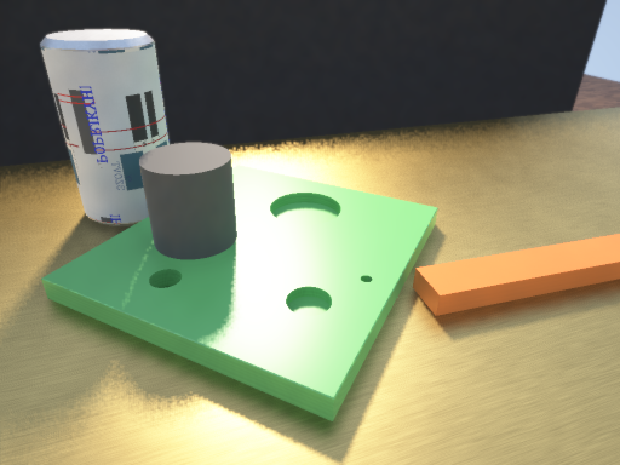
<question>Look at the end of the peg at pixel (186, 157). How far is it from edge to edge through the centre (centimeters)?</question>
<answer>5 cm</answer>
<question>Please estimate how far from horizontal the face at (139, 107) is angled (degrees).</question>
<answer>90 degrees</answer>
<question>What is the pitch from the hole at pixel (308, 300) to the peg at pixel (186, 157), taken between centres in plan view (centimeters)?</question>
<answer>9 cm</answer>
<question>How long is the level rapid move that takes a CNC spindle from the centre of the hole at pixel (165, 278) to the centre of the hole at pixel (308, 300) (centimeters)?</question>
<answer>8 cm</answer>
